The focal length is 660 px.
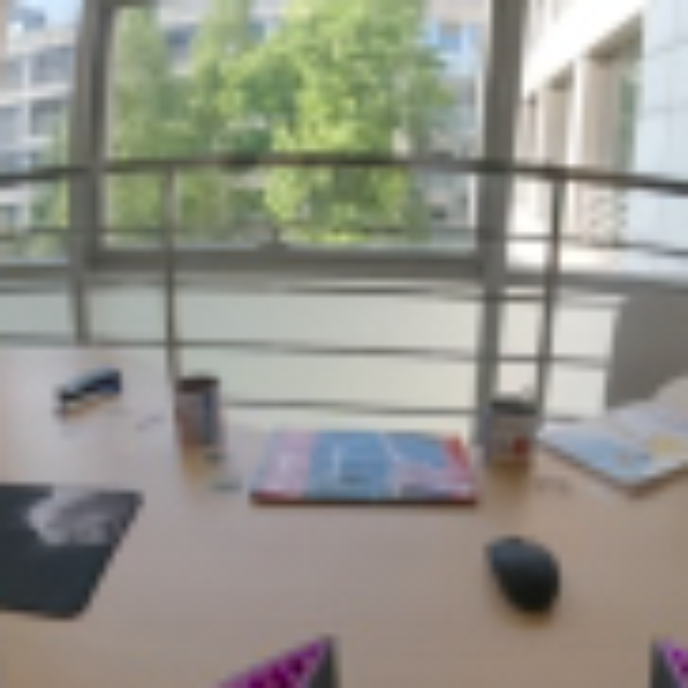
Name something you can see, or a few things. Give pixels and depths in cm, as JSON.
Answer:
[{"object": "dark mouse mat", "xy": [18, 548], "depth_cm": 66.2}, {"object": "small dark mouse", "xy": [525, 570], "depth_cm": 57.9}]

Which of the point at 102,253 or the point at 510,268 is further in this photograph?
the point at 102,253

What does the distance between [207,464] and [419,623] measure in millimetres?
411

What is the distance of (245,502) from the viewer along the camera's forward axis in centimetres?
77.5

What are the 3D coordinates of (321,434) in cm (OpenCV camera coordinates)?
(-3.5, 12.9, 95.5)

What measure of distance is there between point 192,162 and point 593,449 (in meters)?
1.72

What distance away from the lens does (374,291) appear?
222.1 centimetres

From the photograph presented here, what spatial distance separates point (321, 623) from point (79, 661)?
229 mm

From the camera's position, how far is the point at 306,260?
7.422ft

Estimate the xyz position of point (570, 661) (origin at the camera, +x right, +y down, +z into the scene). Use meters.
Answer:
(0.184, 0.270, 0.492)

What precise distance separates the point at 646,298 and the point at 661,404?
73.7 cm

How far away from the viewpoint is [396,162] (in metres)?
2.07

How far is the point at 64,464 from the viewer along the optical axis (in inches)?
34.21

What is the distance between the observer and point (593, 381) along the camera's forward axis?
2174mm

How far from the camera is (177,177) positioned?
2.20 meters

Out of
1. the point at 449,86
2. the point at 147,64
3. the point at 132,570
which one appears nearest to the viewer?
the point at 132,570

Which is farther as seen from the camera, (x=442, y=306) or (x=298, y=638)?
(x=442, y=306)

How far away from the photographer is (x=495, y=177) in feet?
6.84
